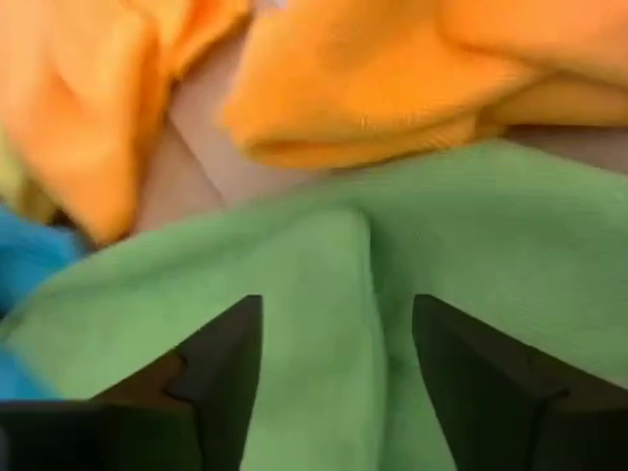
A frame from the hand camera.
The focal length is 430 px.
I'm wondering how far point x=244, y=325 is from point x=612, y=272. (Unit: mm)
~117 millimetres
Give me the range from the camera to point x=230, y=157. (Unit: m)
~0.237 metres
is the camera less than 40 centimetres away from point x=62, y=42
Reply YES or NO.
YES
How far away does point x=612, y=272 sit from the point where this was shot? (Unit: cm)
~13.1 centimetres
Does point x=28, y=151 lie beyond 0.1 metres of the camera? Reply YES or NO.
YES
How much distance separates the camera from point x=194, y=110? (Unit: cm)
~26.1 centimetres
